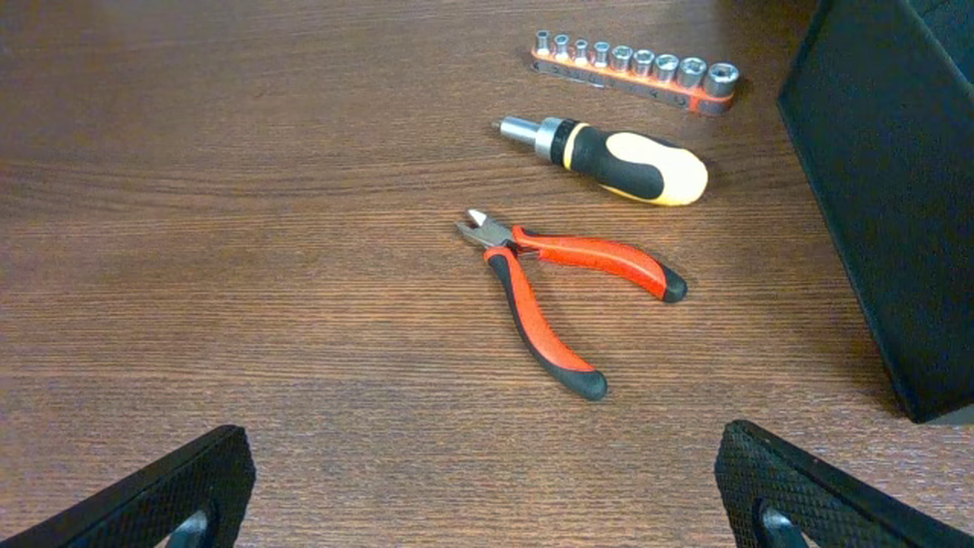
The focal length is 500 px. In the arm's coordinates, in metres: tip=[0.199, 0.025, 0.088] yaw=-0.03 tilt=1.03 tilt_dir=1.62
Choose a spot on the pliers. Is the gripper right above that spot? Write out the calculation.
Pliers: at (614, 258)
Where the gripper would land: (517, 516)
Error right in the picture ≈ 0.046 m
Error up in the picture ≈ 0.102 m
Picture right, in the arm's axes = (cos(yaw), sin(yaw)) = (cos(-0.03), sin(-0.03)) = (1.000, -0.030)
Picture up, in the arm's axes = (-sin(yaw), cos(yaw)) = (0.030, 1.000)
Move = error right × picture right + error up × picture up = 0.046 × (1.000, -0.030) + 0.102 × (0.030, 1.000) = (0.049, 0.101) m
New position = tip + move = (0.199, 0.025) + (0.049, 0.101) = (0.248, 0.126) m
Distance to move = √(0.049² + 0.101²) = 0.112 m
Lined up (within 0.02 m)? 0.112 ≥ 0.02, so no
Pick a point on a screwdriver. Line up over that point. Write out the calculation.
Screwdriver: at (636, 165)
Where the gripper would land: (517, 516)
Error right in the picture ≈ 0.060 m
Error up in the picture ≈ 0.143 m
Picture right, in the arm's axes = (cos(yaw), sin(yaw)) = (cos(-0.03), sin(-0.03)) = (1.000, -0.030)
Picture up, in the arm's axes = (-sin(yaw), cos(yaw)) = (0.030, 1.000)
Move = error right × picture right + error up × picture up = 0.060 × (1.000, -0.030) + 0.143 × (0.030, 1.000) = (0.064, 0.141) m
New position = tip + move = (0.199, 0.025) + (0.064, 0.141) = (0.263, 0.166) m
Distance to move = √(0.064² + 0.141²) = 0.155 m
Lined up already (within 0.02 m)? 0.155 ≥ 0.02, so no
